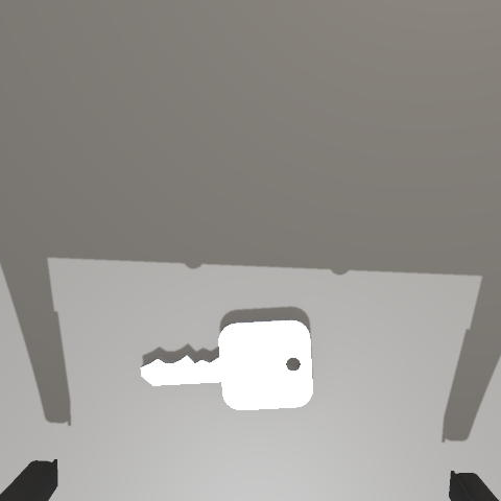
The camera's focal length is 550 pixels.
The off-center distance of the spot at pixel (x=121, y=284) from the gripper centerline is 0.037 meters to the left.
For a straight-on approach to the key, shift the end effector 0.001 meters to the left and 0.028 meters up.
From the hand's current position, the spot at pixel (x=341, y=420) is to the right.
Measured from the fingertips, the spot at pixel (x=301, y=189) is 0.079 meters away.
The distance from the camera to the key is 0.153 meters.
